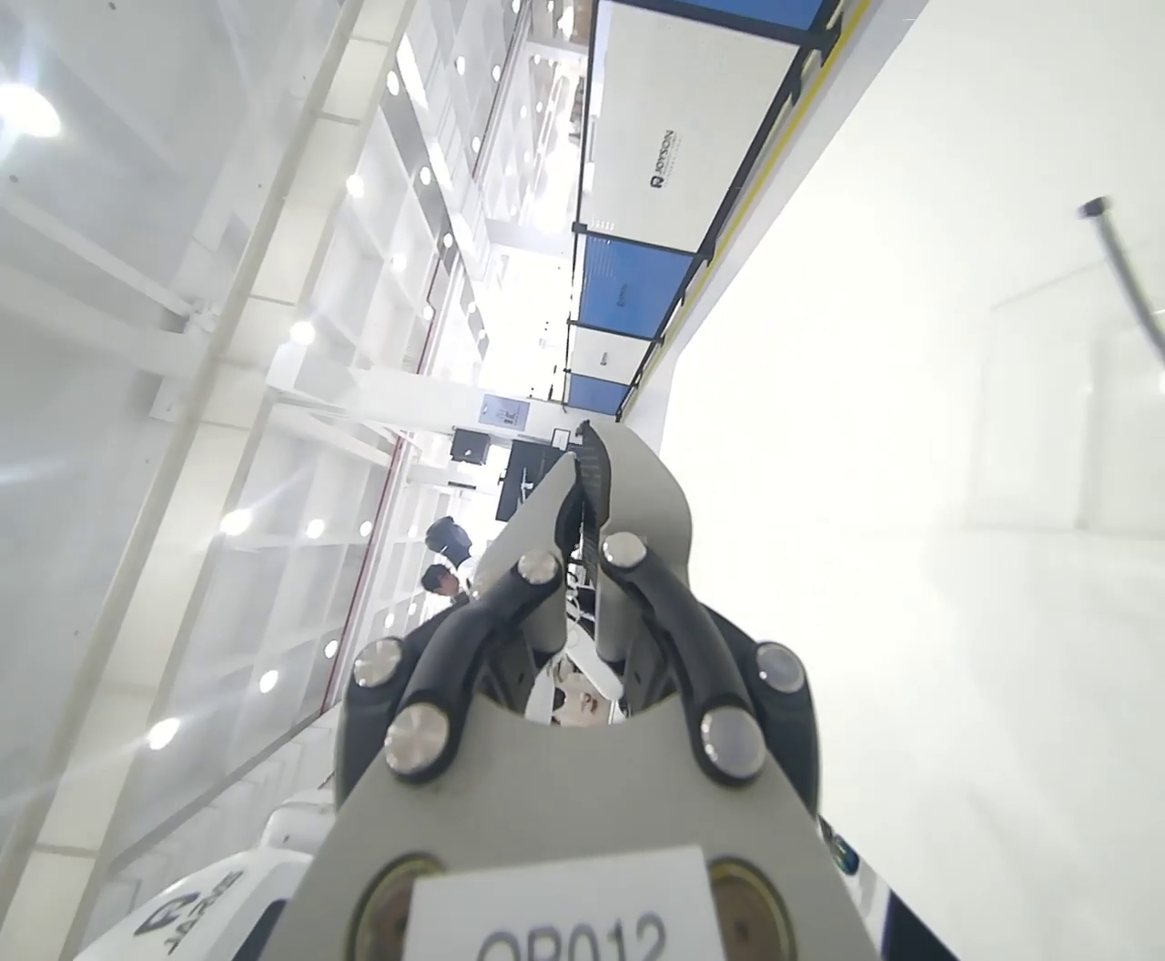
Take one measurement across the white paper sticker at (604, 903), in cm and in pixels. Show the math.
Actual size ≈ 3.3 cm
Endpoints: (411, 903), (712, 903)
Size in pixels = 712 - 411 = 301 px
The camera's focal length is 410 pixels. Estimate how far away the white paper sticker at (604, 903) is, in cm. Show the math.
Depth = focal length · actual size / size in pixels = 410 · 3.3 / 301 = 4.5 cm
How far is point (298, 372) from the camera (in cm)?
317.2
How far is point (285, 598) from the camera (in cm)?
399.6
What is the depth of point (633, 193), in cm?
221.4
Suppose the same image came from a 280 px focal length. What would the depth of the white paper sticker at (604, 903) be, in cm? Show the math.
Depth = focal length · actual size / size in pixels = 280 · 3.3 / 301 = 3.1 cm
